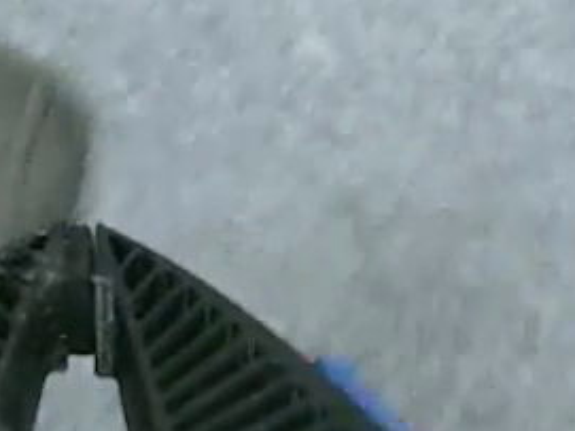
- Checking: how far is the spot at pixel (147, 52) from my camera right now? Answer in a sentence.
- Measured from the camera, the spot at pixel (147, 52) is 30.6 centimetres away.
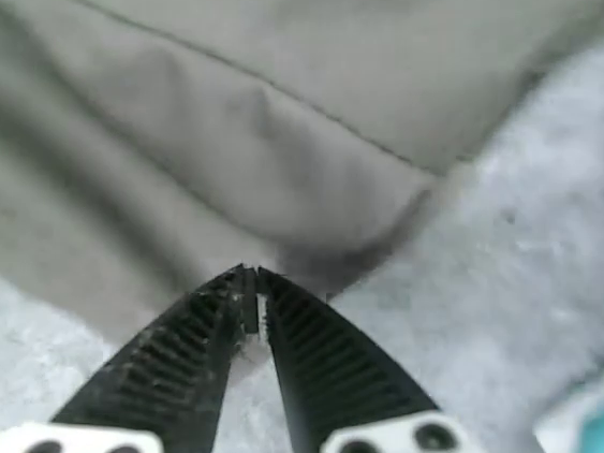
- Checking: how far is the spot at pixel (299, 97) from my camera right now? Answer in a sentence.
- Measured from the camera, the spot at pixel (299, 97) is 11.7 centimetres away.
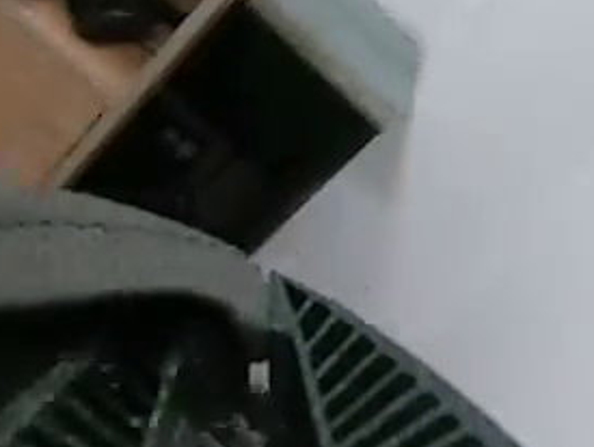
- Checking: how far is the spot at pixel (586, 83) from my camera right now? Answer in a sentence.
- Measured from the camera, the spot at pixel (586, 83) is 152.4 centimetres away.
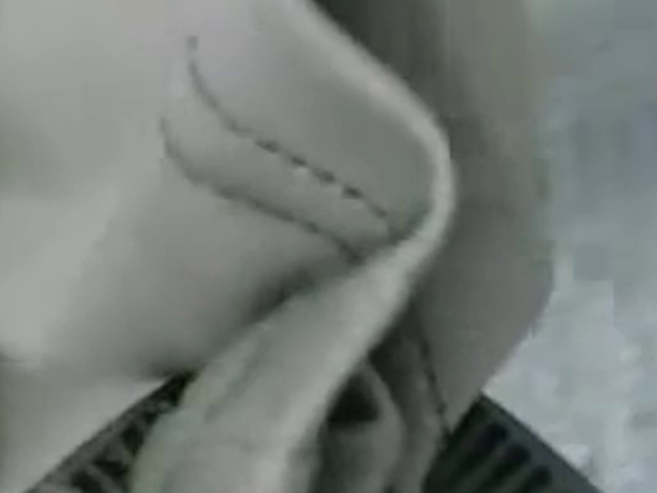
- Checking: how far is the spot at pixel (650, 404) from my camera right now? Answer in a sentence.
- Measured from the camera, the spot at pixel (650, 404) is 24.0 centimetres away.
